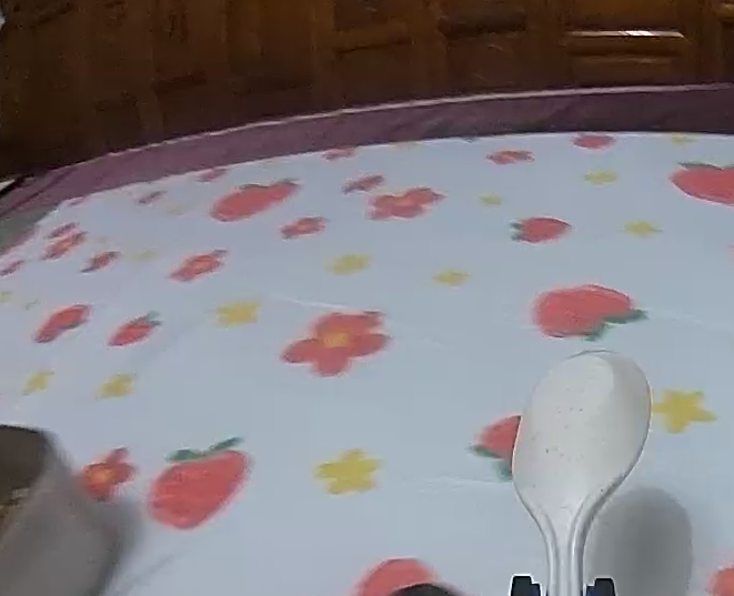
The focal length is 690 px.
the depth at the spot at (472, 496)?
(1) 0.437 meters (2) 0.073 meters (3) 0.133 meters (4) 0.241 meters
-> 4
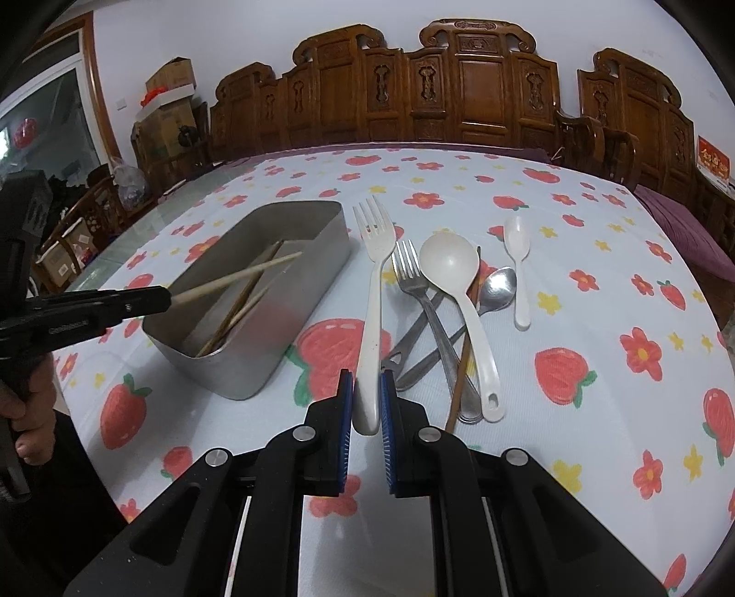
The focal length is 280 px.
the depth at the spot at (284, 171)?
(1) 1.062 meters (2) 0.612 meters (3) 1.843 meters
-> 2
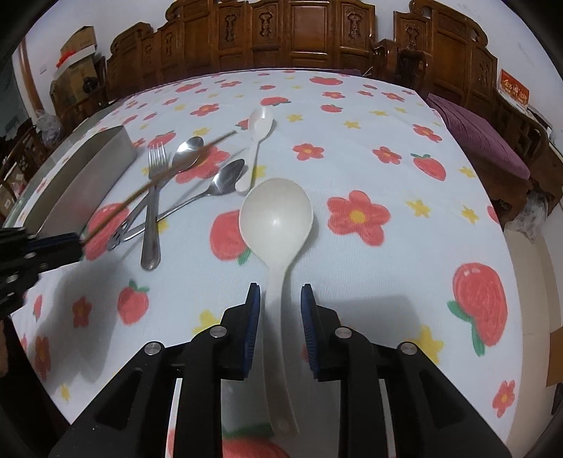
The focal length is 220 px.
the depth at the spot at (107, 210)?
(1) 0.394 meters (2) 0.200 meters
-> 2
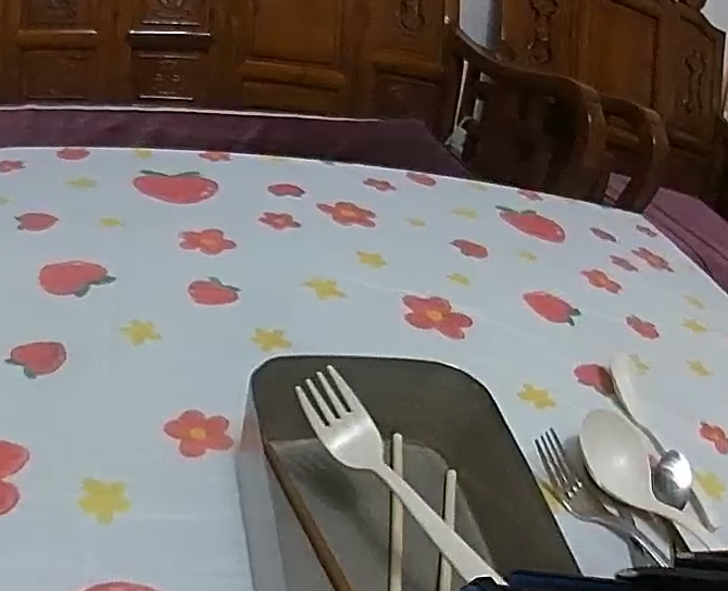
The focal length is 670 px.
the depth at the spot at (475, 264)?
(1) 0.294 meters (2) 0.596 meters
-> 2
